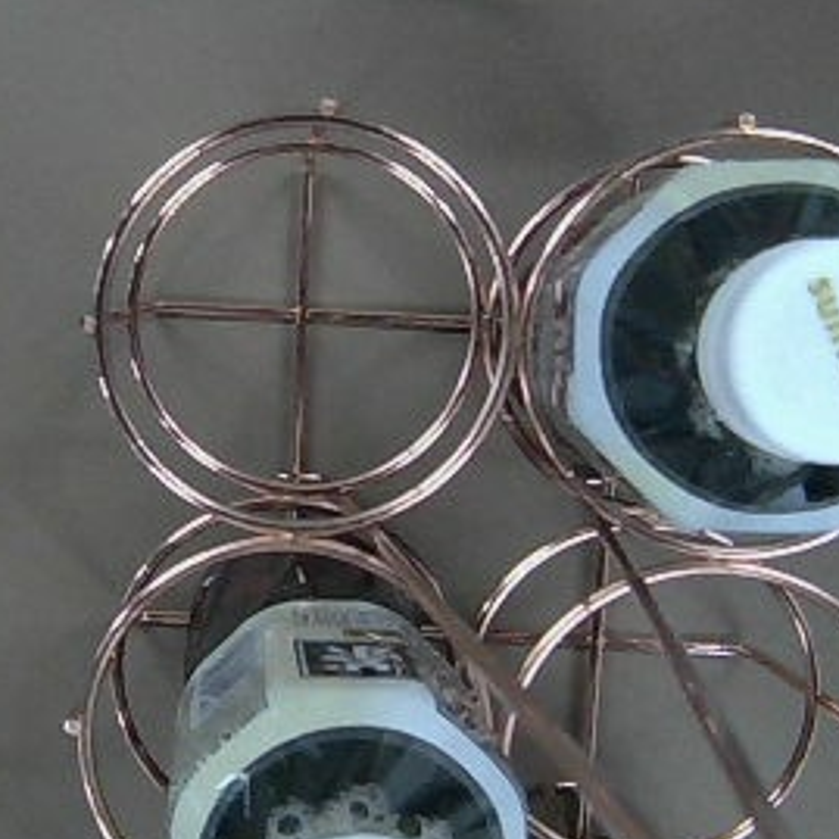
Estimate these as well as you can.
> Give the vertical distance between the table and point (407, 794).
about 167 mm
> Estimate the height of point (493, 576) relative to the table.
about 0 mm
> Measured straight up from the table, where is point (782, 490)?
about 173 mm
